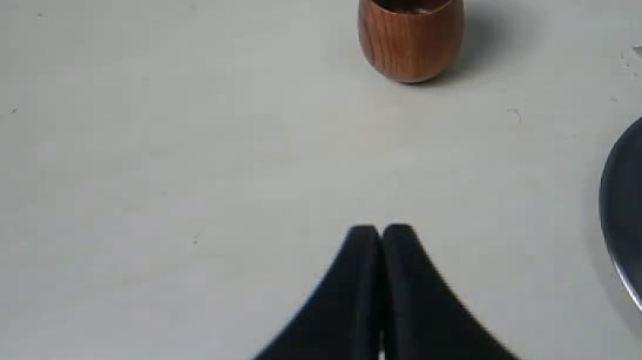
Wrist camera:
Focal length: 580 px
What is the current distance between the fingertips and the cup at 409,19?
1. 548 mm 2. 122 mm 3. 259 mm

3. 259 mm

